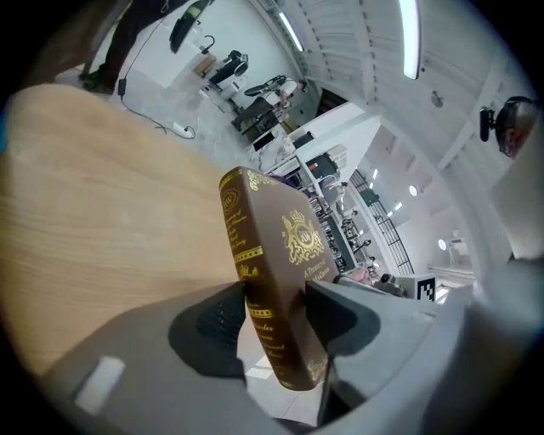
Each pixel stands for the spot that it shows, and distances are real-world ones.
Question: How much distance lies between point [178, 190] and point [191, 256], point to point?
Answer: ~0.14 meters

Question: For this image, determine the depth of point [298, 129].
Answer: ~2.58 meters

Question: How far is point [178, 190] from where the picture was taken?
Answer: ~0.24 meters

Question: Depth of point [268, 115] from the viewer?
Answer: ~2.34 meters

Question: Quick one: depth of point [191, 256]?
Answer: ~0.21 meters

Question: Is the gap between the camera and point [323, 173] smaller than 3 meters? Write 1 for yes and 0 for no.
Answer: 1

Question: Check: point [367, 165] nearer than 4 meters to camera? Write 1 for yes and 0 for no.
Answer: 0

